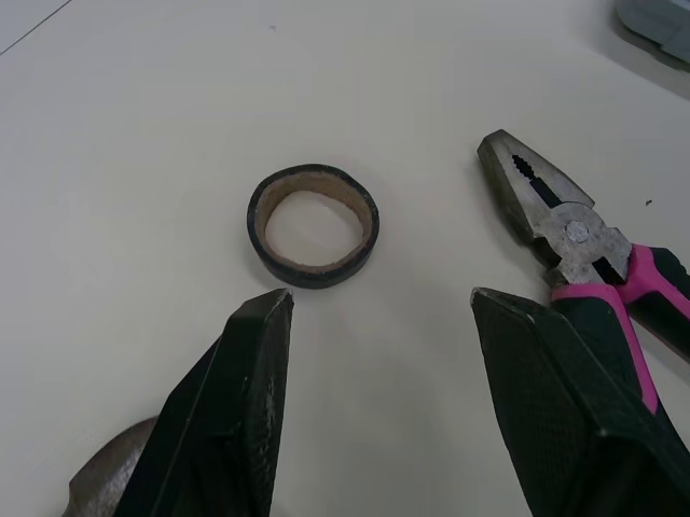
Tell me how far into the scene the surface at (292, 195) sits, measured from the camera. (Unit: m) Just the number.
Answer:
0.155
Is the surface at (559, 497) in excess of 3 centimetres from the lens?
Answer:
yes
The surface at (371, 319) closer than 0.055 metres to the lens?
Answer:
no
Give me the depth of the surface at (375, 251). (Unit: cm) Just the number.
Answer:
14.8
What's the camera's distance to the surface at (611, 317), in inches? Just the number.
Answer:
5.1
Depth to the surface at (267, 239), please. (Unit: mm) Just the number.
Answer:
149
